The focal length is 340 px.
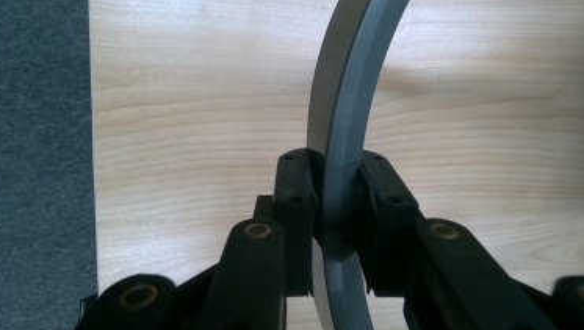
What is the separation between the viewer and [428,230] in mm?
73

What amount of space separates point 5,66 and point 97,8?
769mm

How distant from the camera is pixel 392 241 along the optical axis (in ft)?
0.257

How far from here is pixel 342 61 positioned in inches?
3.39

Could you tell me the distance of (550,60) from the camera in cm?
26.8

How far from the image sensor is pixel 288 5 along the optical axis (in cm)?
23.1

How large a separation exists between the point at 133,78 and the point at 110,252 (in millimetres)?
113

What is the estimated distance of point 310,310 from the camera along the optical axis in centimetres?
24.3

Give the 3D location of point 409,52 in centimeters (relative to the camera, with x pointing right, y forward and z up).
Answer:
(8.7, 24.7, 8.3)

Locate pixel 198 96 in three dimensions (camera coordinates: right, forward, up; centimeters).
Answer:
(-6.2, 22.4, 4.6)

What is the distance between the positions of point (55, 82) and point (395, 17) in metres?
0.913

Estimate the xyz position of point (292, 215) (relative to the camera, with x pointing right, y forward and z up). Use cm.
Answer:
(0.0, 7.8, -1.1)

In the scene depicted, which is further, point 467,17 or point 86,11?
point 86,11

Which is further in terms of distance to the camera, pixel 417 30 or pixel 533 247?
pixel 533 247

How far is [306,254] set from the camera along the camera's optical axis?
0.261 feet

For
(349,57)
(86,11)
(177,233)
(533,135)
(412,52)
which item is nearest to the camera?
(349,57)

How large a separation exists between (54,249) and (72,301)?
5.18 inches

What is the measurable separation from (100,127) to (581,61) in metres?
0.369

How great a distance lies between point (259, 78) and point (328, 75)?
0.482 feet

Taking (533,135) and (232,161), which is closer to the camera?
(232,161)

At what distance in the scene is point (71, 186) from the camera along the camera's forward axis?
0.796m

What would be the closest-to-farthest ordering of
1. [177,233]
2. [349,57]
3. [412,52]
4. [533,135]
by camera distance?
[349,57]
[177,233]
[412,52]
[533,135]

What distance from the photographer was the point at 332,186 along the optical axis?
0.092 m
